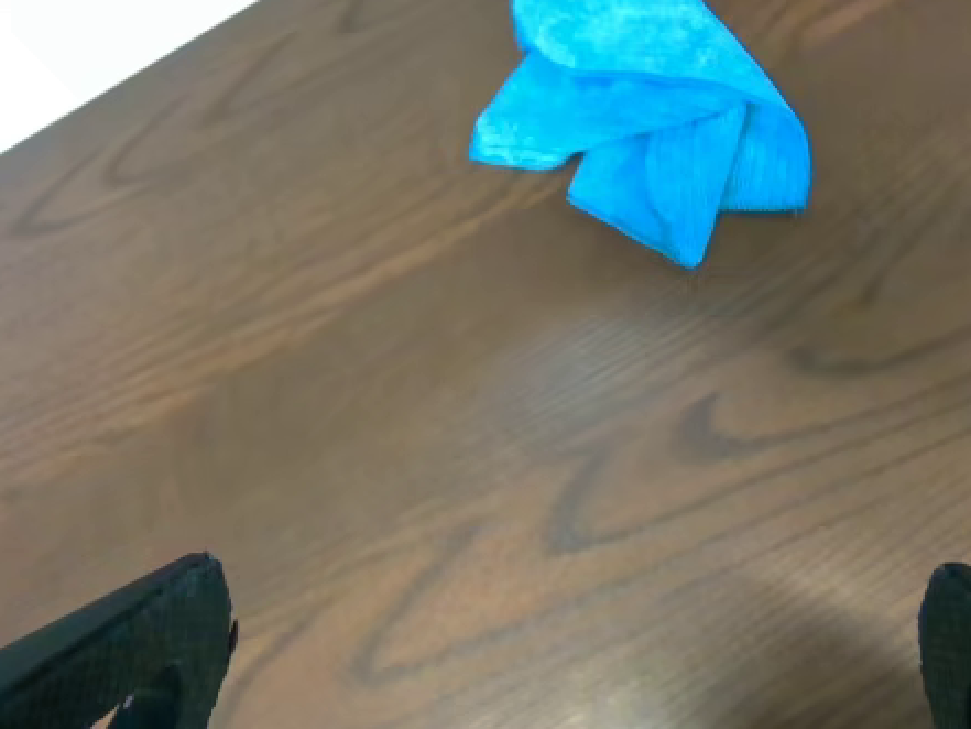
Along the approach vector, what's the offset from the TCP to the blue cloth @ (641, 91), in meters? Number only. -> 0.430
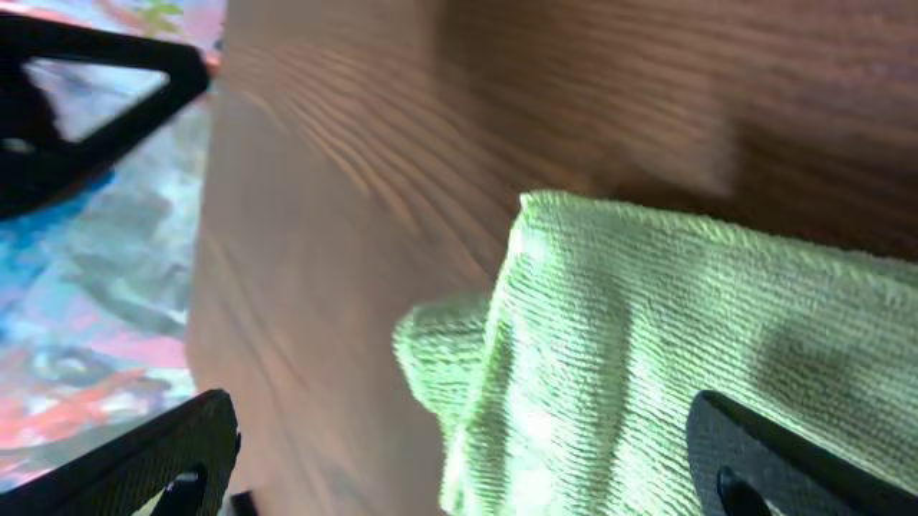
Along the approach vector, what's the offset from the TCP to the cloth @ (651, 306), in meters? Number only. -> 0.036
